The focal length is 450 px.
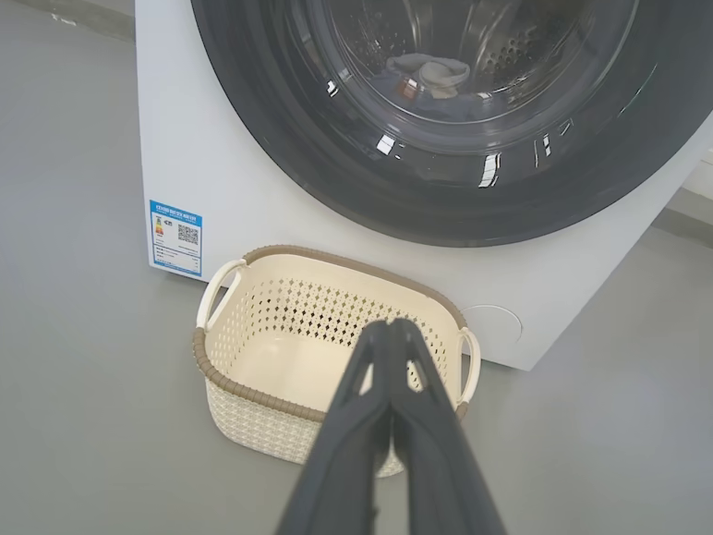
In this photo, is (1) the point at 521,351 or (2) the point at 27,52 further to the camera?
(2) the point at 27,52

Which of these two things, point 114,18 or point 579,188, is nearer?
point 579,188

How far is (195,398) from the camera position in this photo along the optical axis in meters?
0.540

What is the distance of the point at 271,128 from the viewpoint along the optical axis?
0.448 metres

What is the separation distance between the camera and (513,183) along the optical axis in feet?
1.459

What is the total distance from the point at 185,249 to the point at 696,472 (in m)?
0.781

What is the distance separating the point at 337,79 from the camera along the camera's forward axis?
1.478 ft

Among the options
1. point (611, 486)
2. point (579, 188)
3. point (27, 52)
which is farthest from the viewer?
point (27, 52)

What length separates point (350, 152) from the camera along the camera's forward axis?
458 millimetres

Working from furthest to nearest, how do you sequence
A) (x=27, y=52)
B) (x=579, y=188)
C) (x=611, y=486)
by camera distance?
(x=27, y=52) > (x=611, y=486) > (x=579, y=188)

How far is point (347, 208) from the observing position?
48.3 centimetres

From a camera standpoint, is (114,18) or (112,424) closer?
(112,424)

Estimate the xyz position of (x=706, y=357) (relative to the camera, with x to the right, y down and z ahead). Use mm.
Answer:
(691, 180, 830)

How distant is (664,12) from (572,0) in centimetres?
7.8

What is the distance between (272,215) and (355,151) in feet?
0.477

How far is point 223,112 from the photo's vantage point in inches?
18.73

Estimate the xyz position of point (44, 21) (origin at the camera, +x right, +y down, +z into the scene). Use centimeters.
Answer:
(-72.1, -57.1, 108.2)

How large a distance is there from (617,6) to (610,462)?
1.837 feet

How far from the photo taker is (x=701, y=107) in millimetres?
355

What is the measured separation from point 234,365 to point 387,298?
0.203 metres

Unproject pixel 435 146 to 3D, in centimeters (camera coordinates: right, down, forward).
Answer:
(8.5, -12.8, 47.5)

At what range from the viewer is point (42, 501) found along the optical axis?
1.424 feet

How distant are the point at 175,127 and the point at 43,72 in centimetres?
66.9
